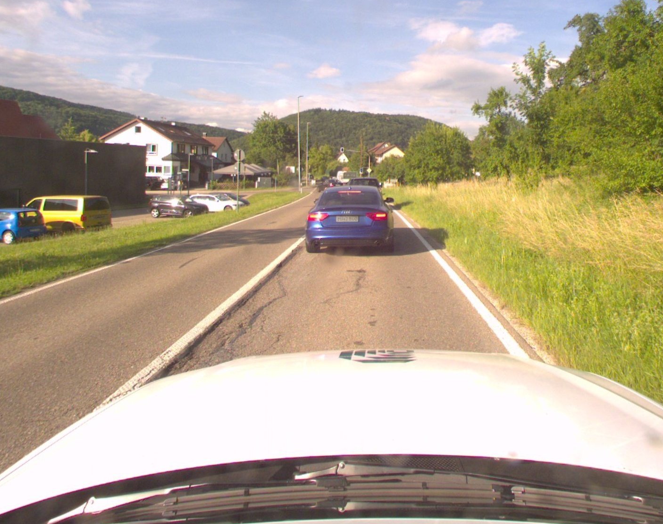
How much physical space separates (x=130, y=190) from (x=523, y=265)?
44021 mm

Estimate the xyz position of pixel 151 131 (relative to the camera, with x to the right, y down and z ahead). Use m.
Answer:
(-26.44, -19.32, 68.05)

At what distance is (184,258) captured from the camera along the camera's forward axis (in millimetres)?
9200

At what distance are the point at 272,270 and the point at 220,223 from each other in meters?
8.92

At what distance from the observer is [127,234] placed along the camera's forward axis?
1657cm

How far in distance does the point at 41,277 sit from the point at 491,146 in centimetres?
3525

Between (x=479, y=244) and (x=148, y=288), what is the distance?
5989 millimetres

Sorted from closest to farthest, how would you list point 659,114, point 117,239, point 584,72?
point 659,114 → point 117,239 → point 584,72

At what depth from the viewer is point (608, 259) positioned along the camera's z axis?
20.8 ft

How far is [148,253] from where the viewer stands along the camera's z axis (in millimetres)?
10237

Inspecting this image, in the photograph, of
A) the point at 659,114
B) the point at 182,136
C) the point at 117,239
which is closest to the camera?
the point at 659,114

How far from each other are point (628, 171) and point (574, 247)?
4252 millimetres

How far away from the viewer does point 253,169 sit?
2840 inches

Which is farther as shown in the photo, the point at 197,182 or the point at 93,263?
the point at 197,182

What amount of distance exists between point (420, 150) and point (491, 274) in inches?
1438

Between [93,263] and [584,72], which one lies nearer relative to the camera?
[93,263]

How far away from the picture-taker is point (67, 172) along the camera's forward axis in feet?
124

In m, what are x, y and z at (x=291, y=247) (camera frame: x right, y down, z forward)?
(-0.84, -0.36, 10.47)

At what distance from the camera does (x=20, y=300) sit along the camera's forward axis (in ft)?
21.4

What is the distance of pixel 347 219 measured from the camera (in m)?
8.86

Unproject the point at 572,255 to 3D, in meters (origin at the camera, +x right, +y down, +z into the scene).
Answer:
(3.93, -0.10, 7.24)

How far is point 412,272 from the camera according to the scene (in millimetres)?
7558

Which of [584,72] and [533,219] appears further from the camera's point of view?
[584,72]
